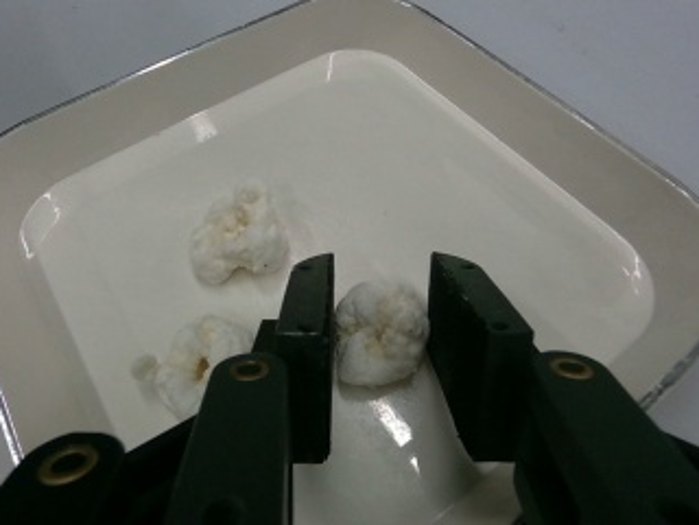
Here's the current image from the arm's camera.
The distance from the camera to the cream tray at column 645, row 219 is 120 mm.
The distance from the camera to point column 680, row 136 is 149 mm.
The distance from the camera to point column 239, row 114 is 155 mm.
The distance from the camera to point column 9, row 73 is 173 mm.
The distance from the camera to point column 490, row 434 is 73 mm.
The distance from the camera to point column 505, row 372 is 70 mm.
